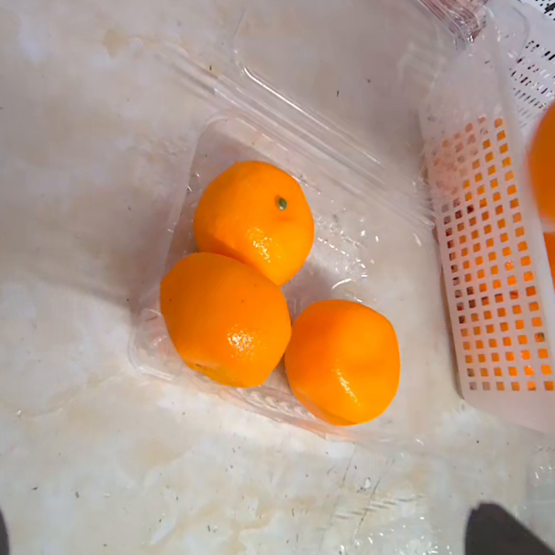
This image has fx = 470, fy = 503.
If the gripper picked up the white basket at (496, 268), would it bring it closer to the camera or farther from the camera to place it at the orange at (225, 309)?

closer

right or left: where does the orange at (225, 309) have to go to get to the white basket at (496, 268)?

right

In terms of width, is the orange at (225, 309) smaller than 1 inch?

no

